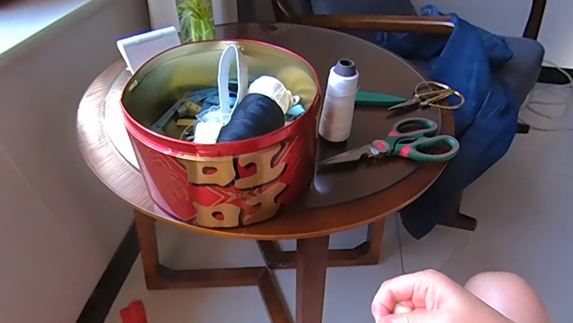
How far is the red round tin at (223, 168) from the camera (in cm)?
40.9
